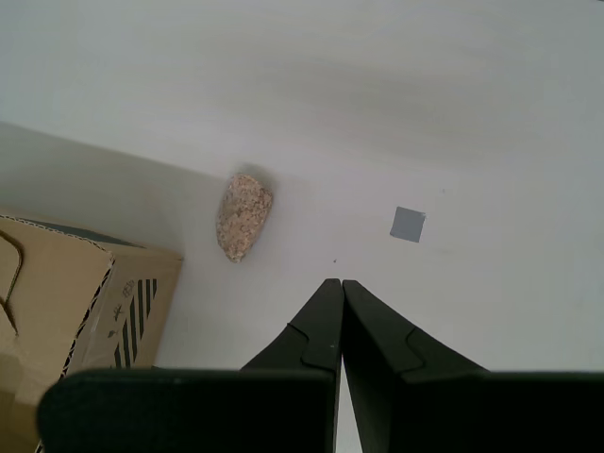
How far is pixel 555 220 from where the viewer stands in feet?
0.994

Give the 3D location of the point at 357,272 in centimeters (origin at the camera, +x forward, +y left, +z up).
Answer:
(30.6, -4.0, -3.5)

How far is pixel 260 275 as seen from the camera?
310mm

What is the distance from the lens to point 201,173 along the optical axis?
0.321m

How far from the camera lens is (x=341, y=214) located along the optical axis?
31.2 centimetres

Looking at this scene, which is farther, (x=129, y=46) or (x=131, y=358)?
(x=129, y=46)

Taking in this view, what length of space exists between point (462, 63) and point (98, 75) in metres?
0.328

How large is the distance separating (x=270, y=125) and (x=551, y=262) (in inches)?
10.30

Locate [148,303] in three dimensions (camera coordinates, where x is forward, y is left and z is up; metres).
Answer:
(0.264, 0.115, -0.053)

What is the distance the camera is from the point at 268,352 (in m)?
0.064

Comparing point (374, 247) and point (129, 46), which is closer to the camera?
point (374, 247)

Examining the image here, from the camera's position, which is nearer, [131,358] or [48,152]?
[131,358]

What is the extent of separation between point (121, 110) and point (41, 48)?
10.1 centimetres

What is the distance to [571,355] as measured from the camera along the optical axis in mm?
291

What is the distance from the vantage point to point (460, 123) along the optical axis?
0.315 meters

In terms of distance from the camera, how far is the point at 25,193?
1.072 feet

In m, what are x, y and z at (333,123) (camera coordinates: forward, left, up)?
(0.320, -0.022, 0.092)

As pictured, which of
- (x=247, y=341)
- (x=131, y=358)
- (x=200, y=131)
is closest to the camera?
(x=131, y=358)

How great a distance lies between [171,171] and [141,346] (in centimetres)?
14.7

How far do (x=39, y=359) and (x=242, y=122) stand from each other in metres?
0.262

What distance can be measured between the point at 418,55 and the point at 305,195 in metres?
0.160

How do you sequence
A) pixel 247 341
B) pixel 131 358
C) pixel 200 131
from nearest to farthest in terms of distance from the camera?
pixel 131 358 → pixel 247 341 → pixel 200 131

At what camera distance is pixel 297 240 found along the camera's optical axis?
0.311m
